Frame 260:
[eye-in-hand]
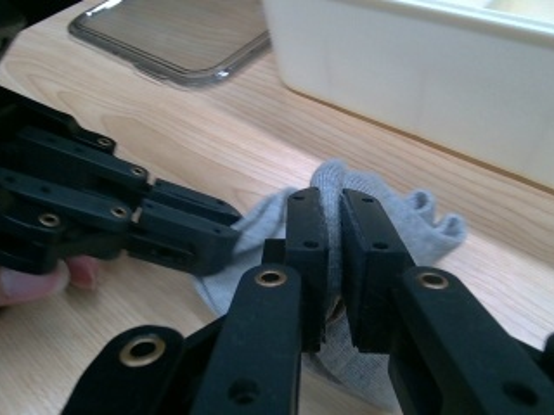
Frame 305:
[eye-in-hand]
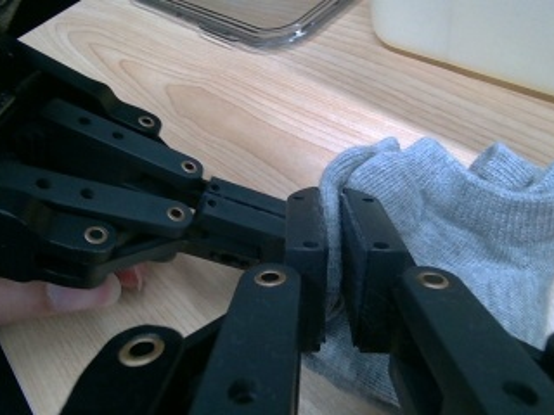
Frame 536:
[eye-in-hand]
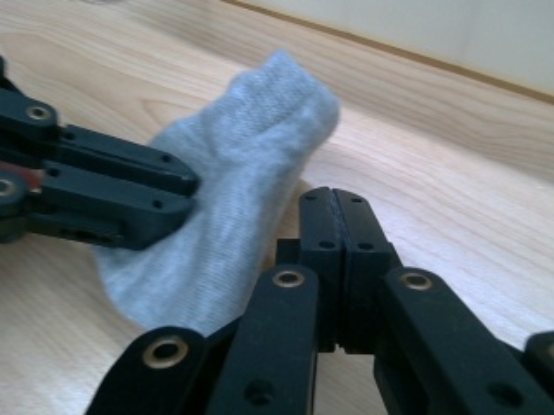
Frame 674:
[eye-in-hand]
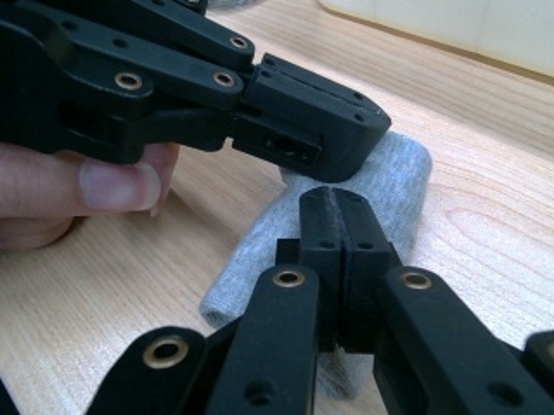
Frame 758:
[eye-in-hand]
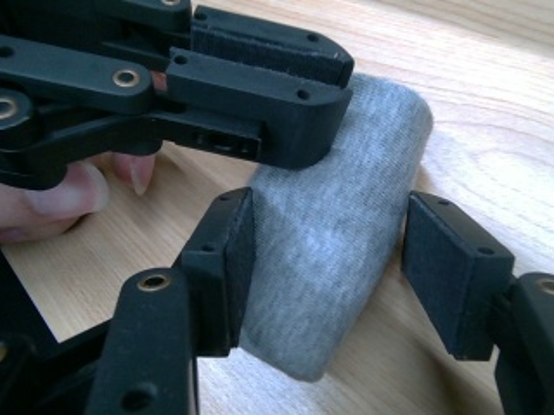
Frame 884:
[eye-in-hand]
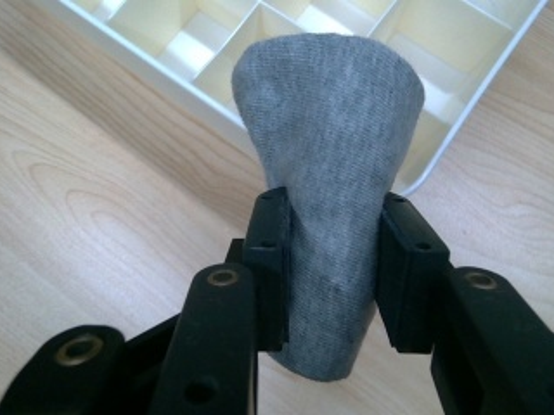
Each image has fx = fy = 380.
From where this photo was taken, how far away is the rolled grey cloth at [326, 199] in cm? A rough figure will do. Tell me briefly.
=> Its depth is about 9 cm.
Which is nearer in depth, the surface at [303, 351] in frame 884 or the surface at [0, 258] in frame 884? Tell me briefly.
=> The surface at [303, 351] in frame 884 is closer.
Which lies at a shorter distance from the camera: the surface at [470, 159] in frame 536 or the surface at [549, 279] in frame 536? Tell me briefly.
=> The nearer one is the surface at [549, 279] in frame 536.
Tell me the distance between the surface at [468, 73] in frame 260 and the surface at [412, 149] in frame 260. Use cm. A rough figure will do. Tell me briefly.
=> I'd say 6 cm.
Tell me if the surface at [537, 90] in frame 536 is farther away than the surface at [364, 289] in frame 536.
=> yes
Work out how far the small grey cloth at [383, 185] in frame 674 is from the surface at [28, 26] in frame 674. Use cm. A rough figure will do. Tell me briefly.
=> Close to 9 cm.
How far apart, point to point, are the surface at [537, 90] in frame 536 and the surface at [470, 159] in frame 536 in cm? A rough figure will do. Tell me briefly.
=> About 5 cm, straight-line.
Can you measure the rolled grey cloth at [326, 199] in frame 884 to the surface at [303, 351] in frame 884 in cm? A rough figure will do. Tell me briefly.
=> Somewhere around 4 cm.
